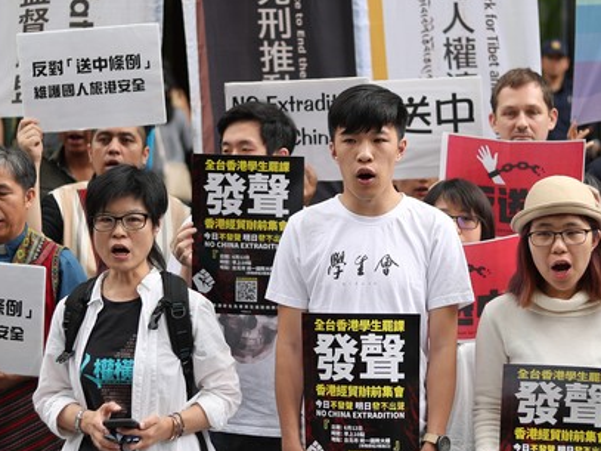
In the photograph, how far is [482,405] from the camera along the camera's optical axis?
4.66 meters

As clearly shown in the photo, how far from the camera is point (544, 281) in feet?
15.4

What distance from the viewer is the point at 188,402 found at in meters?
4.76

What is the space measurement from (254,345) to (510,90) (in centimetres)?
176

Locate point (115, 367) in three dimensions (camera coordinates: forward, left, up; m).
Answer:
(4.74, 0.62, -0.48)

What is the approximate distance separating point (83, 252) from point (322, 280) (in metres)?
1.87

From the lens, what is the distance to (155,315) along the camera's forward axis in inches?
186

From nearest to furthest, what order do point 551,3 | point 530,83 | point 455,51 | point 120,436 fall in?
1. point 120,436
2. point 530,83
3. point 455,51
4. point 551,3

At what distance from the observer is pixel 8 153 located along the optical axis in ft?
17.8

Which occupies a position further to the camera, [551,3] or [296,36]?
[551,3]

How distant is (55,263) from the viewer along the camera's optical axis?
543 cm

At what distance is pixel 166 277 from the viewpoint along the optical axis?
191 inches

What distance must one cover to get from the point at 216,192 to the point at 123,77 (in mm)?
1462

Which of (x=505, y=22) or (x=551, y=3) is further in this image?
(x=551, y=3)

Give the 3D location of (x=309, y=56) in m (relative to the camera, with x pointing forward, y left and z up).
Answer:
(7.54, -0.05, 0.90)

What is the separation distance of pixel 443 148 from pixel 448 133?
0.21 m

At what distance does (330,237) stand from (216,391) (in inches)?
25.9

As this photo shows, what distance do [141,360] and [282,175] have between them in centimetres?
101

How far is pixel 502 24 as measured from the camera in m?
7.46

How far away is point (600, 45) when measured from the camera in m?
7.38

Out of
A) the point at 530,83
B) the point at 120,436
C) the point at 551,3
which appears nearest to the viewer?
the point at 120,436

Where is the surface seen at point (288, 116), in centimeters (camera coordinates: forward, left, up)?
(611, 5, 47)
